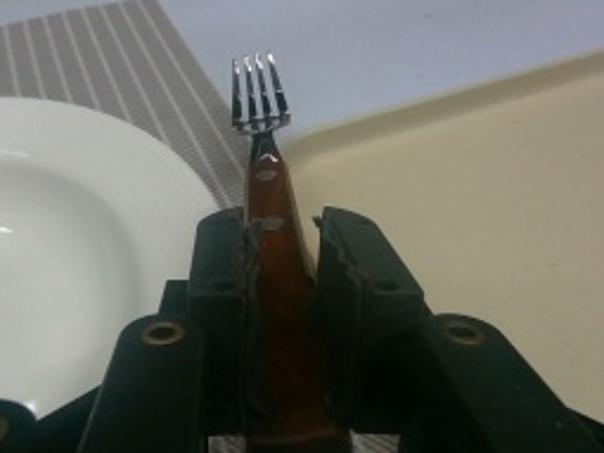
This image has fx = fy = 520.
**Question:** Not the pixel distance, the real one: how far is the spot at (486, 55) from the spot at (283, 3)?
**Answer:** Approximately 13.4 cm

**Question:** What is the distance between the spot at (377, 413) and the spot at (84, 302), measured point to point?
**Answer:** Approximately 12.4 cm

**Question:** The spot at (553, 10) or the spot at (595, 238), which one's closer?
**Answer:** The spot at (595, 238)

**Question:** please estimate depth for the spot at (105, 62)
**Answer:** Approximately 29.0 cm

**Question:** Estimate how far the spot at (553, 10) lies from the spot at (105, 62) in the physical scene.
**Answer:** Approximately 28.6 cm

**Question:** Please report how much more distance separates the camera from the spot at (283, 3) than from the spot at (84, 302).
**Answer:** Approximately 17.8 cm

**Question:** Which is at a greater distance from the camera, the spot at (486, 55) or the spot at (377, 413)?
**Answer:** The spot at (486, 55)

